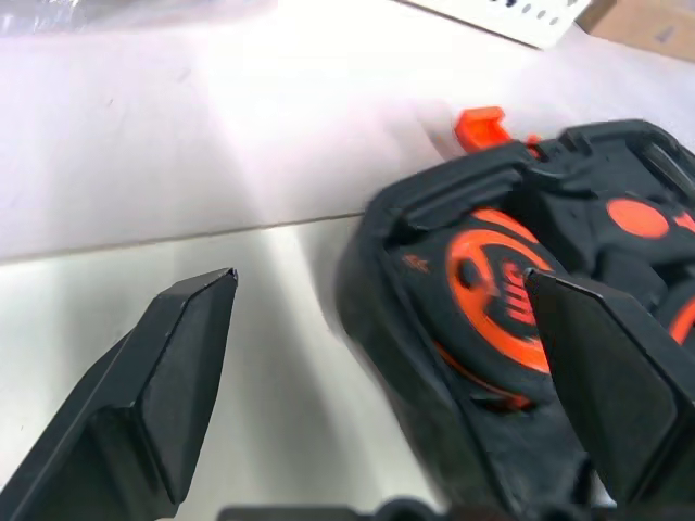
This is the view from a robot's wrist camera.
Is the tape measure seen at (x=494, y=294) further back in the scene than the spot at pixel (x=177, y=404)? yes
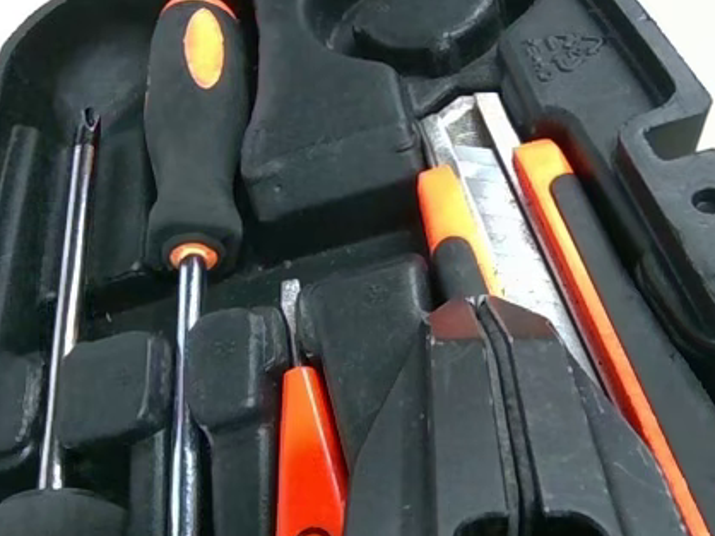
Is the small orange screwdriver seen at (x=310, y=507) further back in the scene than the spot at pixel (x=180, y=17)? no
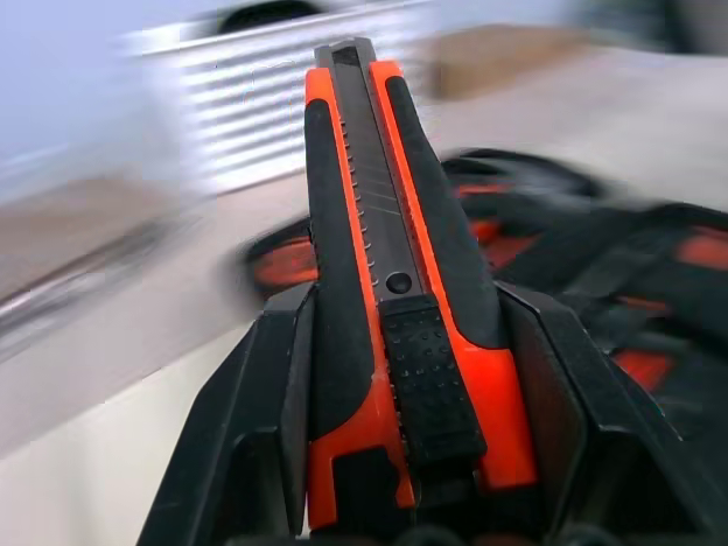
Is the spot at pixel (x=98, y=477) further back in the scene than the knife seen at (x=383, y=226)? yes
